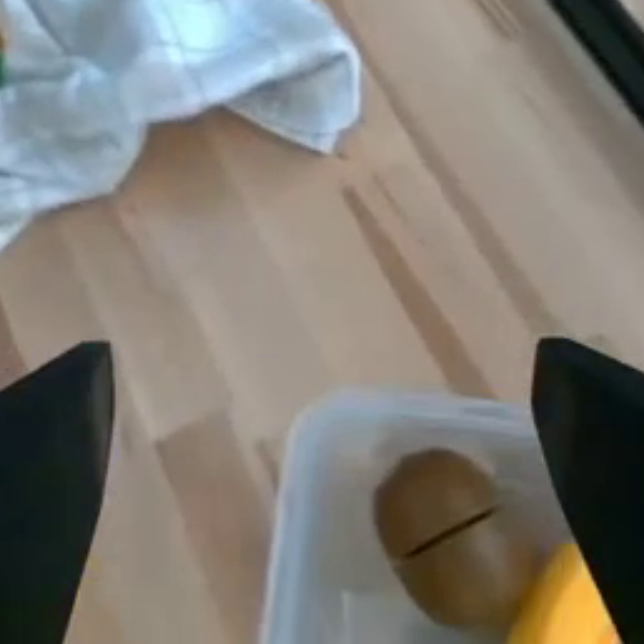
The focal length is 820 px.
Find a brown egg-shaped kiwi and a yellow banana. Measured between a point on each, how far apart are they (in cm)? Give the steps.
Brown egg-shaped kiwi: at (459, 560), depth ≈ 30.4 cm
Yellow banana: at (560, 637), depth ≈ 29.7 cm
Difference in the image plane ≈ 4.4 cm
Depth difference = 30.4 - 29.7 = 0.7 cm
Distance = √(difference in the image plane² + depth difference²) = √(4.4² + 0.7²) = 4.5 cm
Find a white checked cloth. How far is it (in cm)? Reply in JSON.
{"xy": [154, 23], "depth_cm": 37.4}
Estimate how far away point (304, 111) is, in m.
0.406
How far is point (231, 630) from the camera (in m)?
0.355
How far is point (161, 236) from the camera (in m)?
0.415
